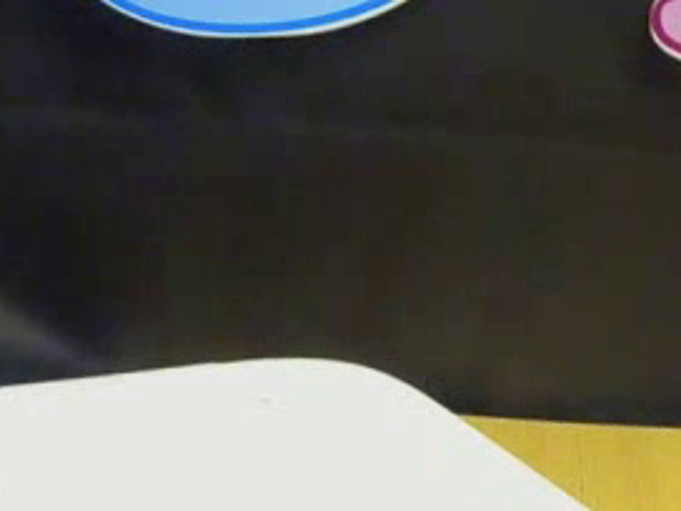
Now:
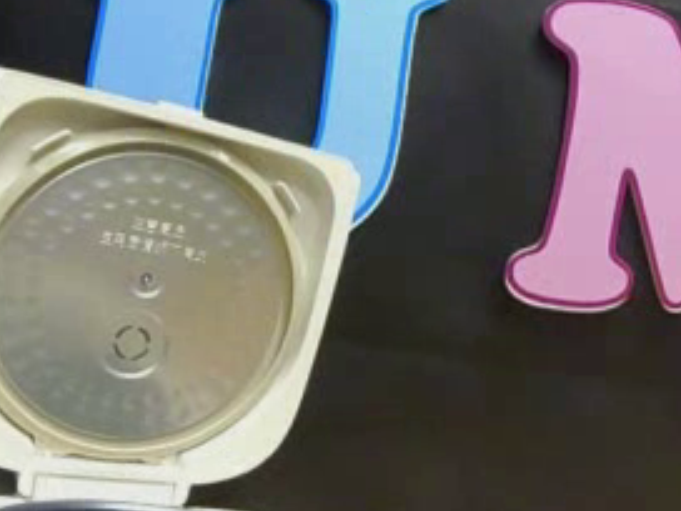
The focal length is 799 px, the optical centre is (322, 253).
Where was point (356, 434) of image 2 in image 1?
[482, 247]
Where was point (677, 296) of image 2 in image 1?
out of view
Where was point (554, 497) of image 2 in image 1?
out of view
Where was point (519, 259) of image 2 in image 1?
[667, 2]
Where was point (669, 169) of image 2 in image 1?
out of view
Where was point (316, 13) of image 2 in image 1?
out of view
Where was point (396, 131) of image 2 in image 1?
out of view
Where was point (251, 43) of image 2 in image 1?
out of view
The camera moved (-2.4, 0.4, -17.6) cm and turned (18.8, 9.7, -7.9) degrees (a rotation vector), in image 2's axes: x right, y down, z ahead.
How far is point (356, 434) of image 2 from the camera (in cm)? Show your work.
Same point in image 1: (482, 247)
Lens distortion: too large to triangulate
Depth: about 72.2 cm
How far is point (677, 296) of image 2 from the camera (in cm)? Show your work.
Same point in image 1: out of view, so can't triangulate
Depth: about 66.5 cm
